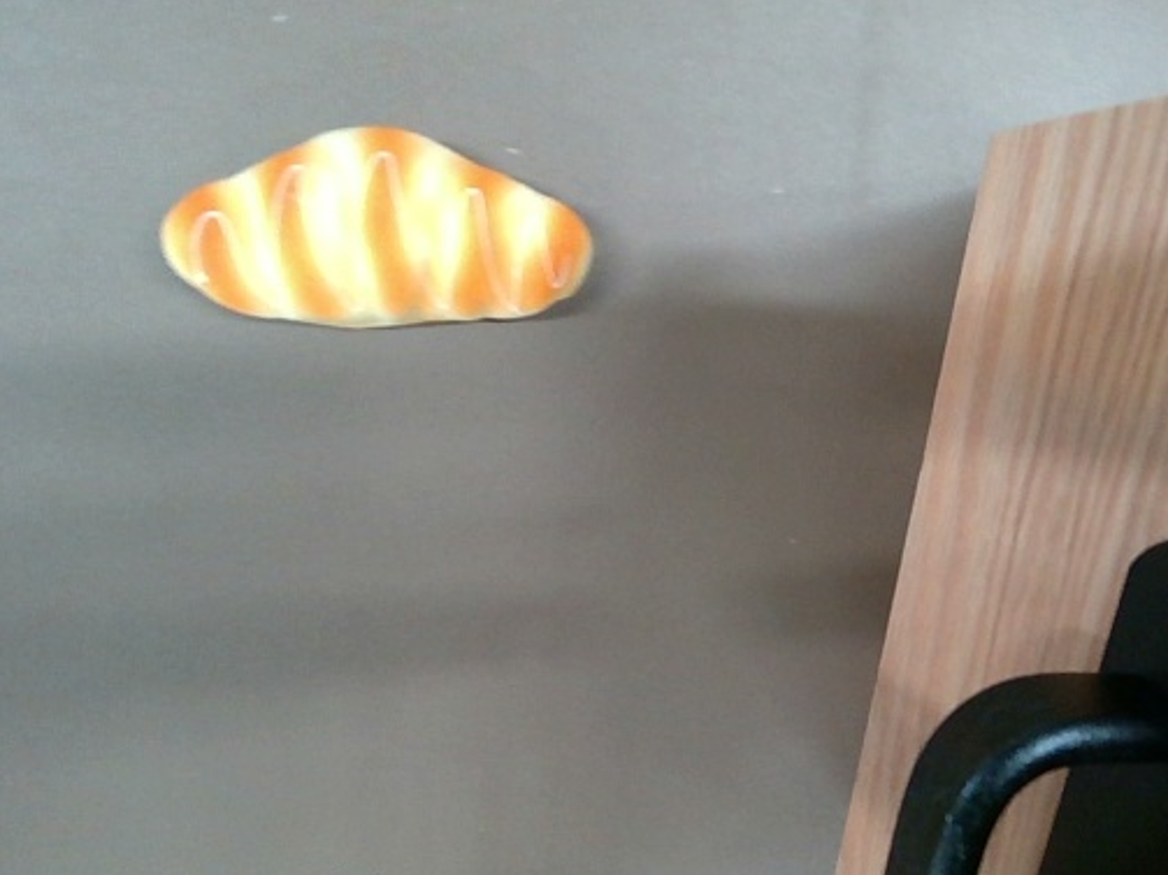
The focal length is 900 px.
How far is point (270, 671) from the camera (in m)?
0.368
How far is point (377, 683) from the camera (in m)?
0.377
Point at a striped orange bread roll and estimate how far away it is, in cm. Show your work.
Location: (368, 226)
Opposite edges: (161, 227), (586, 227)
Span in the image = 586 - 161 = 425 px
Physical span ≈ 13.5 cm
Distance from the camera = focal length · physical span / span in the image = 900 · 13.5 / 425 = 28.6 cm
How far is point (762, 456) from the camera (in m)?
0.372
